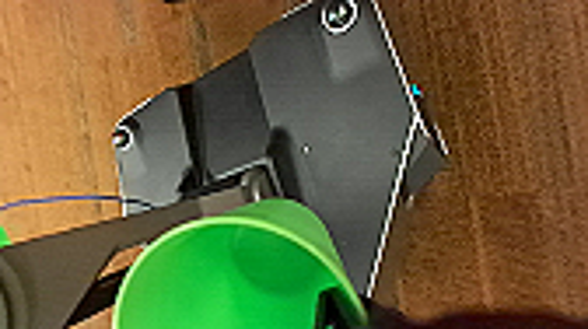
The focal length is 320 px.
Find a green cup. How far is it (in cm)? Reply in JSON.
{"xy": [236, 271], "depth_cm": 18.7}
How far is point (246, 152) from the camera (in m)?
0.61
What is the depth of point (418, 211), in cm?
73.8
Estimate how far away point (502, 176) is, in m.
0.67
